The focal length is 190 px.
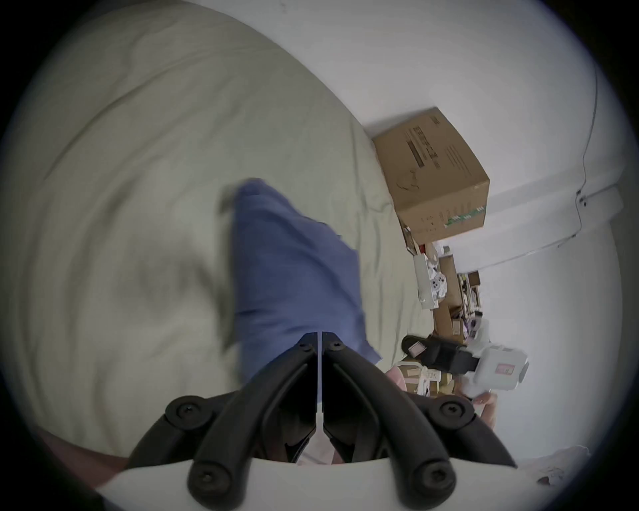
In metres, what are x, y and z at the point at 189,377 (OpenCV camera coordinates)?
(-0.105, 0.097, 0.107)

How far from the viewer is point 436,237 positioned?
1.084 m

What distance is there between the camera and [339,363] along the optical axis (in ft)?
0.241

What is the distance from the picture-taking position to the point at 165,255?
0.400 ft

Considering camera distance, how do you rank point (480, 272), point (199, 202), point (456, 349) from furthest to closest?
point (480, 272)
point (456, 349)
point (199, 202)

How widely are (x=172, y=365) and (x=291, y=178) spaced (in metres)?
0.283

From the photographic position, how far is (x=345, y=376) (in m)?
0.067

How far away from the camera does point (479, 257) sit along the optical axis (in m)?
2.182

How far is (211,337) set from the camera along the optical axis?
0.135 metres

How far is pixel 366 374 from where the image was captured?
64mm

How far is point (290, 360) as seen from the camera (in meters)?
0.077

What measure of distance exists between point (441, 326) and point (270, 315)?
5.783ft

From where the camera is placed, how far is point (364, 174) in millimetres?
598

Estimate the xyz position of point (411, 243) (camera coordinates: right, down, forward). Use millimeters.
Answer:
(505, -74, 959)

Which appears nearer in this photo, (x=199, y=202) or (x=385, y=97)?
(x=199, y=202)

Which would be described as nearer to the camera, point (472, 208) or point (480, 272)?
point (472, 208)

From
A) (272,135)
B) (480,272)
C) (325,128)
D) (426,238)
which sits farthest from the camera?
(480,272)

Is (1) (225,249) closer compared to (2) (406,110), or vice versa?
(1) (225,249)

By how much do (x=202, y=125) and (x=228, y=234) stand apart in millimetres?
151

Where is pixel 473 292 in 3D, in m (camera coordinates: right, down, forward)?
(2.378, 0.565, 2.268)

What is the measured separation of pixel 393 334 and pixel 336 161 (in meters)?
0.463

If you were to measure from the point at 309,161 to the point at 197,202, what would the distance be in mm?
246

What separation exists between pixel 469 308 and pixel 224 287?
9.917 feet
